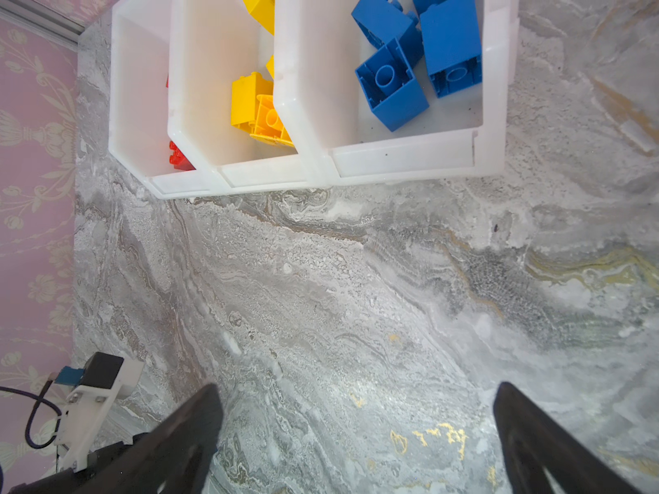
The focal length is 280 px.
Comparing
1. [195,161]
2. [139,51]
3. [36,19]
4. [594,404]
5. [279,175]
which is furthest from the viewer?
[36,19]

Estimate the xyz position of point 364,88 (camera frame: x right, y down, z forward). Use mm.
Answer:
(24, -97, 178)

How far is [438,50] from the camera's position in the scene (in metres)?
0.161

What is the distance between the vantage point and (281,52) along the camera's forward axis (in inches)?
6.78

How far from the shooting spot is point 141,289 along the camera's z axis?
436 millimetres

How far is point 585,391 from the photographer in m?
0.148

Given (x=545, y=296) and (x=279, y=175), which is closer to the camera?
(x=545, y=296)

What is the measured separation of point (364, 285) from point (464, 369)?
92mm

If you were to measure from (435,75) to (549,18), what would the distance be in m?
0.075

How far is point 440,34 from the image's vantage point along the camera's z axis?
0.525 ft

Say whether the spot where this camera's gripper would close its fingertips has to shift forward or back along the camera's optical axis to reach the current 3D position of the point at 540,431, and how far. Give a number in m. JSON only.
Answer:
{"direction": "back", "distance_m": 0.027}

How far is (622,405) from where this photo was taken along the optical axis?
13.9cm

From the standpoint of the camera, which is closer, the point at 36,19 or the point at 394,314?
the point at 394,314

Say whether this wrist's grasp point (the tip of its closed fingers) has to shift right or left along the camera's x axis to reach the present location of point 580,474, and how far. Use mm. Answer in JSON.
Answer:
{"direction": "right", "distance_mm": 46}

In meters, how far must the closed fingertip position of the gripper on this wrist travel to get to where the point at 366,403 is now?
0.153

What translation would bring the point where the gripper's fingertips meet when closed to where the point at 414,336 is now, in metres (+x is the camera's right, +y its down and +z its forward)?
(0.057, 0.015, 0.110)

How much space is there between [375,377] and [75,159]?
75.1 centimetres

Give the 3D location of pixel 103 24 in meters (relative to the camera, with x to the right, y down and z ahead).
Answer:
(-0.389, -0.362, 0.514)

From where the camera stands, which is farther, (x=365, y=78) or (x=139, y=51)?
(x=139, y=51)

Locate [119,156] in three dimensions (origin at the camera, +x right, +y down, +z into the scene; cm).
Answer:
(-21.5, -8.8, 30.8)

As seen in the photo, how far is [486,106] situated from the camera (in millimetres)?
127

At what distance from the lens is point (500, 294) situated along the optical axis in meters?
0.173

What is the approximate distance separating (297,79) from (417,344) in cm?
18.7

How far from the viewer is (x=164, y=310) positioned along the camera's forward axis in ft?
1.318

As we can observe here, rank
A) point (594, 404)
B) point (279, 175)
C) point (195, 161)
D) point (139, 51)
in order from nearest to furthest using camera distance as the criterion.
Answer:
point (594, 404), point (279, 175), point (195, 161), point (139, 51)

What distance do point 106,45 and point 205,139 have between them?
442mm

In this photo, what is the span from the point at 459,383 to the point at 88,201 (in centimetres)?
65.3
